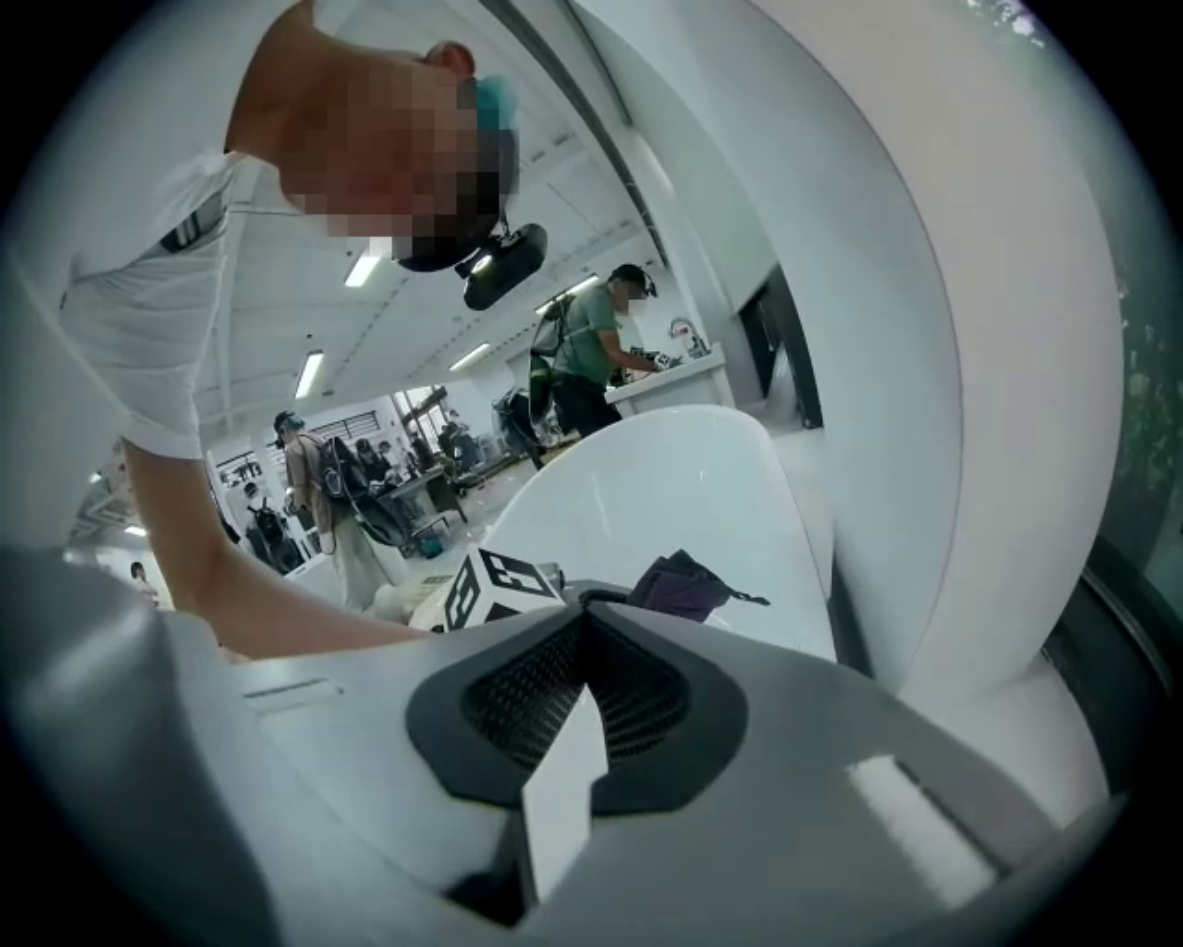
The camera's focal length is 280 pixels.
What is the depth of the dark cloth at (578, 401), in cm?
168.0
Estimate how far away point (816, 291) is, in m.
0.167
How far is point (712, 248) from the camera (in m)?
1.137
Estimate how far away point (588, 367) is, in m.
1.489
